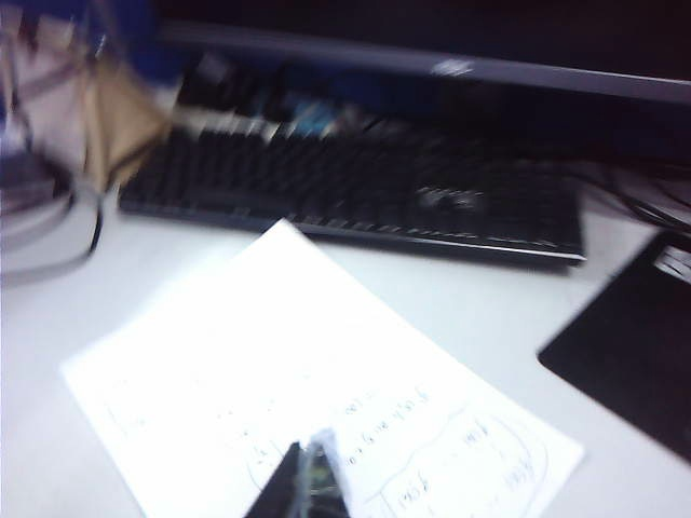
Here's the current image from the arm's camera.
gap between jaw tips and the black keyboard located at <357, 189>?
About 360 mm from the black keyboard located at <357, 189>.

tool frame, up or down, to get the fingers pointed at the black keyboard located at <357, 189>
To aim directly at the black keyboard located at <357, 189>, the end effector must shift, in its own frame, down.

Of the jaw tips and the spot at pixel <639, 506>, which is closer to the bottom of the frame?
The spot at pixel <639, 506> is closer to the bottom edge than the jaw tips.

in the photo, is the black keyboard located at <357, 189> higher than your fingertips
Yes.

